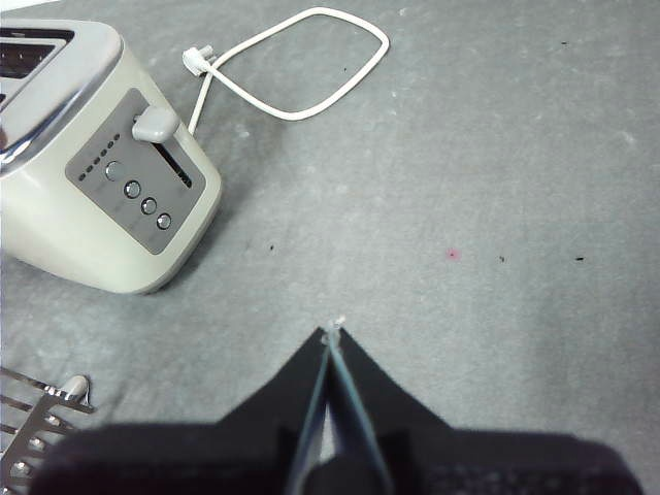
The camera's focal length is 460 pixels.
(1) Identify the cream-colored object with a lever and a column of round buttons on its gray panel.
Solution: It is a toaster.
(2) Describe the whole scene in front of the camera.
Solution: A cream-colored toaster with a white cord sits at the upper left of a gray, worn-looking surface. Part of a slotted metal object shows at the lower left, and dark gripper fingers reach in from the bottom. The rest of the surface is mostly empty apart from a few small dark specks and a reddish spot.
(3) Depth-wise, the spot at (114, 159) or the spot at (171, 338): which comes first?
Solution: spot at (114, 159)
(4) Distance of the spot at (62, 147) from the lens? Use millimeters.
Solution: 296
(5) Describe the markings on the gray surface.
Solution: Small dark specks and a reddish spot
